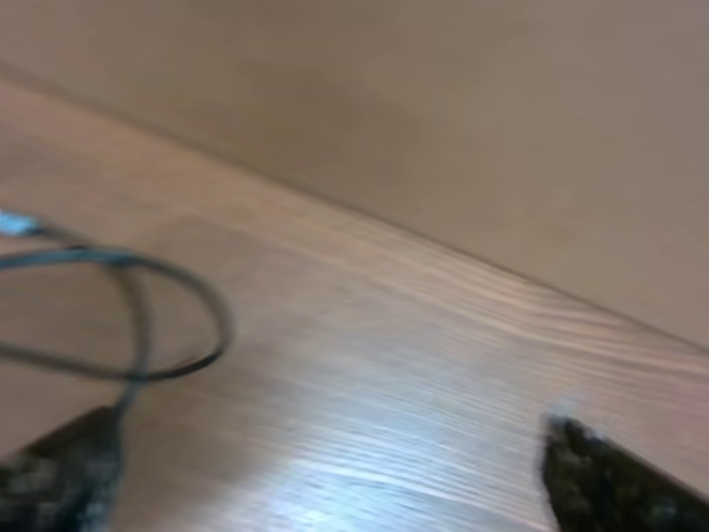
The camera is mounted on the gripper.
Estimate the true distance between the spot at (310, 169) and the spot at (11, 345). 212 mm
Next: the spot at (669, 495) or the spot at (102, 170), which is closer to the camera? the spot at (669, 495)
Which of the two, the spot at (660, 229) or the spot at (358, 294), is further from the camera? the spot at (358, 294)
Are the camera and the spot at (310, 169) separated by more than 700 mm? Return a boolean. false
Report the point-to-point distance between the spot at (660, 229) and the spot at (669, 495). 260 mm
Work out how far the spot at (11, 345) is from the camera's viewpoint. 271 mm
